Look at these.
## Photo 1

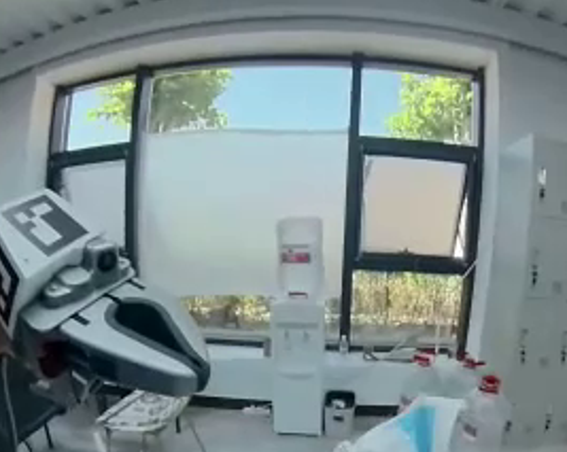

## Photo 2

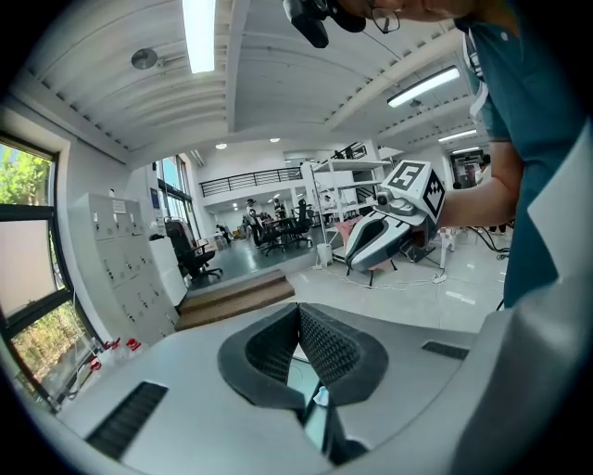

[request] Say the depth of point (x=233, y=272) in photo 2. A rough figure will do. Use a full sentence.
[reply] The estimated depth of point (x=233, y=272) in photo 2 from the camera is 3.1 meters.
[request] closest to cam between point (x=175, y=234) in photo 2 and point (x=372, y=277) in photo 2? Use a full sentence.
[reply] Checking point (x=175, y=234) in photo 2 against point (x=372, y=277) in photo 2, the one with less depth is point (x=372, y=277) in photo 2.
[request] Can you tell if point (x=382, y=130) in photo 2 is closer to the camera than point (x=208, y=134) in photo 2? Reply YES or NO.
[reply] NO.
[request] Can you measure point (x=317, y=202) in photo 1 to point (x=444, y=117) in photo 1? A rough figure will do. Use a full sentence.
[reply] Point (x=444, y=117) in photo 1 lies at a distance from point (x=317, y=202) in photo 1 of about 1.3 meters.
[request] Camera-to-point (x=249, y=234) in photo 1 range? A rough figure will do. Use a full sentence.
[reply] Point (x=249, y=234) in photo 1 has a depth from the camera of 2.8 meters.
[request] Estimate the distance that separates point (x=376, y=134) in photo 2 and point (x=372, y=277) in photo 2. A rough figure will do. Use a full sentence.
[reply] The 3D distance between point (x=376, y=134) in photo 2 and point (x=372, y=277) in photo 2 comes to 4.7 meters.
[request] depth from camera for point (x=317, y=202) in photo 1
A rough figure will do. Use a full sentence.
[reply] The range from the camera to point (x=317, y=202) in photo 1 is 2.7 meters.
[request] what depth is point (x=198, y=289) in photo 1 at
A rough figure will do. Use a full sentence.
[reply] The camera is separated from point (x=198, y=289) in photo 1 by 2.9 meters.
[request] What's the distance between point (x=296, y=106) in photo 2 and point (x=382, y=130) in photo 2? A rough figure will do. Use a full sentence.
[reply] Taking depth into account, point (x=296, y=106) in photo 2 and point (x=382, y=130) in photo 2 are 3.2 meters apart.
